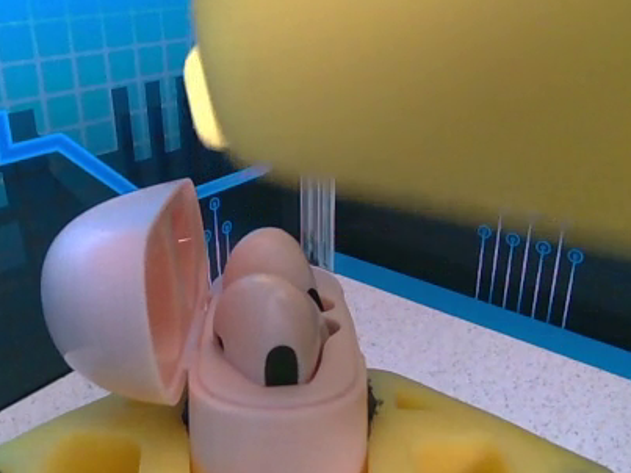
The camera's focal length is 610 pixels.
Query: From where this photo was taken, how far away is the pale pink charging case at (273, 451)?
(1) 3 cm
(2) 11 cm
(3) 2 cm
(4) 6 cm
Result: 4
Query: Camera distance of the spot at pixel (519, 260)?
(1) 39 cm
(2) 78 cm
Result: 2
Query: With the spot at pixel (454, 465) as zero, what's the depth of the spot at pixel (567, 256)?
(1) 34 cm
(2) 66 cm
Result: 2
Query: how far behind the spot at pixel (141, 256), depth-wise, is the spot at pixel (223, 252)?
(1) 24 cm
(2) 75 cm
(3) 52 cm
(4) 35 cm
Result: 2
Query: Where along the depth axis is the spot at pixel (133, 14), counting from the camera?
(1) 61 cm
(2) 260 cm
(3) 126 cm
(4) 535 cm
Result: 1
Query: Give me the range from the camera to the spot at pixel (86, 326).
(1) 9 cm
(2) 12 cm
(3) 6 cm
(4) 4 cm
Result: 3
